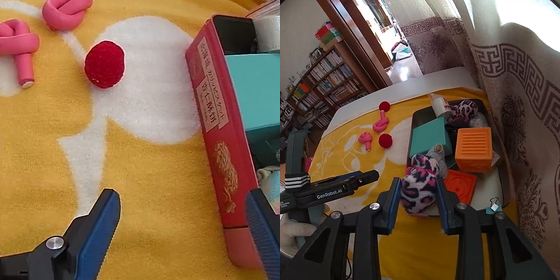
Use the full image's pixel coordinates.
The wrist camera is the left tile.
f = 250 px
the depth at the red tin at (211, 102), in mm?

Approx. 219 mm

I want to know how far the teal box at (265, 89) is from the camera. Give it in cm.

Approx. 20 cm

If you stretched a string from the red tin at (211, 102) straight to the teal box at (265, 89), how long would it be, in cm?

Approx. 5 cm

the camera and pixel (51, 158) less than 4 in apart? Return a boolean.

False

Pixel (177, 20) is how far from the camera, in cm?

Approx. 28 cm

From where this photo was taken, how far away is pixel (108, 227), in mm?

Approx. 105 mm

